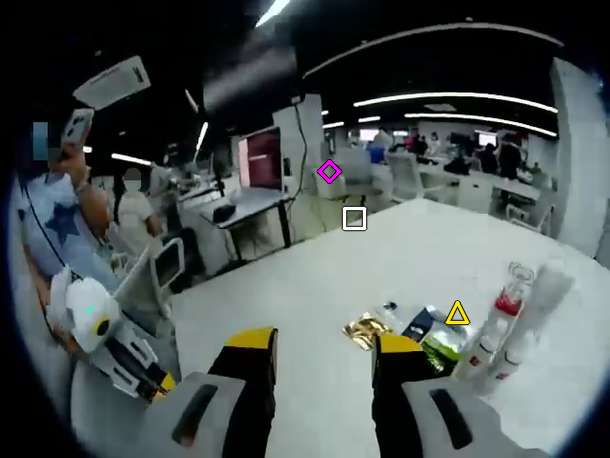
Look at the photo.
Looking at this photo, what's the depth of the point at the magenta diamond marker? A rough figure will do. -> Around 327 centimeters.
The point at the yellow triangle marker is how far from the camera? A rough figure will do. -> Around 30 centimeters.
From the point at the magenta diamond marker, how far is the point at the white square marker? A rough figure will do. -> Around 107 centimeters.
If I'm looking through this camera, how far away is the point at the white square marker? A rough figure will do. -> Around 273 centimeters.
